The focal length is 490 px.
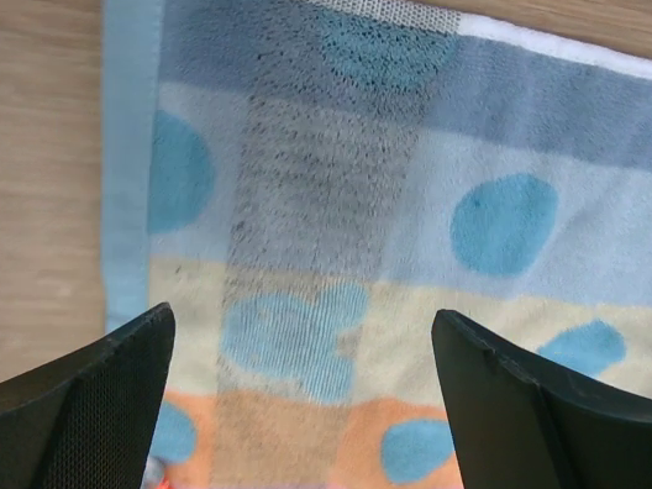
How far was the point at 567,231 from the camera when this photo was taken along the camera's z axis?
0.19 meters

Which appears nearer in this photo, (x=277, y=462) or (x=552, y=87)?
(x=552, y=87)

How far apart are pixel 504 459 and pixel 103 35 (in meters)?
0.15

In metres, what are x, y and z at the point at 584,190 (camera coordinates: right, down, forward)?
(0.100, -0.021, 0.188)

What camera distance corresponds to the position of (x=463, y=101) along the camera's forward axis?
163mm

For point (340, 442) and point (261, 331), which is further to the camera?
point (340, 442)

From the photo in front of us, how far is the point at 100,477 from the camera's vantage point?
91mm

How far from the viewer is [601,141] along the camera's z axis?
0.592 ft

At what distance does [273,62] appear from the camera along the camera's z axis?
147 millimetres

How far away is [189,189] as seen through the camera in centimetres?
15.8

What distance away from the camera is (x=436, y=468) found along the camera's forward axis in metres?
0.25

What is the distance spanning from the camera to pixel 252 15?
0.458 ft

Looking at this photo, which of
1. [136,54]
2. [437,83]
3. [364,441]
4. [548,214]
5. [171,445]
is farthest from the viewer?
[364,441]

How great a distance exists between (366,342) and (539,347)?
0.276 ft

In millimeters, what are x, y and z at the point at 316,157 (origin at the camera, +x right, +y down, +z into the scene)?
(-3, -29, 162)

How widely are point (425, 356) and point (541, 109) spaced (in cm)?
10.9

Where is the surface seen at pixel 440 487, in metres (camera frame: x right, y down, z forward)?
(0.061, 0.131, 0.257)

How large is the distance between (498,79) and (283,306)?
4.35 inches

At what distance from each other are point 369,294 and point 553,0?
117mm

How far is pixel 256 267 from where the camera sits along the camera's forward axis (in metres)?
0.18

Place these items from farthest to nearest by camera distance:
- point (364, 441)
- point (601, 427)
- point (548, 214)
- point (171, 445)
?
point (364, 441) > point (171, 445) > point (548, 214) > point (601, 427)

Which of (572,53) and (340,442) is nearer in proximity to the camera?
(572,53)

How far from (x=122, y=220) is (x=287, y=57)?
0.245 ft
